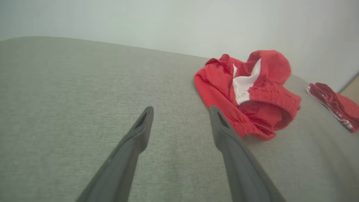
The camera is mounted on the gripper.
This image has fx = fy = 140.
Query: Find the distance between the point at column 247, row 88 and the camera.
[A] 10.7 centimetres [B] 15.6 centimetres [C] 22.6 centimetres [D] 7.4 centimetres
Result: C
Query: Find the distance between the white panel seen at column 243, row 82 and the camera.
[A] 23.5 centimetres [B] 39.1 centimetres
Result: A
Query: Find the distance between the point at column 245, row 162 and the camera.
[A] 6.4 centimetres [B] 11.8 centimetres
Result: A
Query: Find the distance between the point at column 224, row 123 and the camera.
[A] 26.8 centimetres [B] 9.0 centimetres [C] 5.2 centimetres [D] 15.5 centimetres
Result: B
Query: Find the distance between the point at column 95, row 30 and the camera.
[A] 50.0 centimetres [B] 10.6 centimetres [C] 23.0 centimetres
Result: A
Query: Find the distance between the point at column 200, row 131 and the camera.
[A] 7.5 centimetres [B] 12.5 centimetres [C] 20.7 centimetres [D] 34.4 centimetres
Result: C
